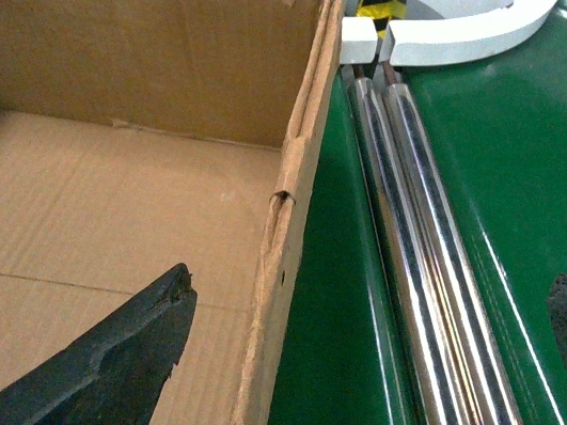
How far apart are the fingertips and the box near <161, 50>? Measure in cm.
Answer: It's 26.8 cm.
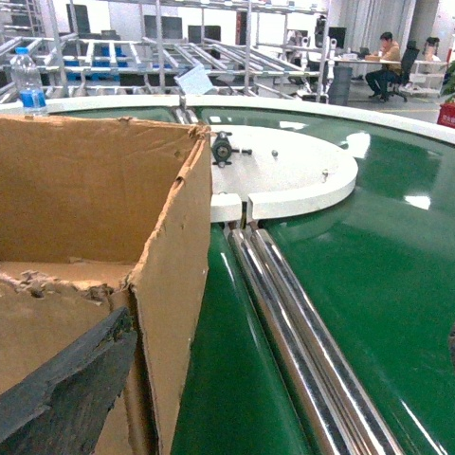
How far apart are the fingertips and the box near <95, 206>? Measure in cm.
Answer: It's 43.1 cm.
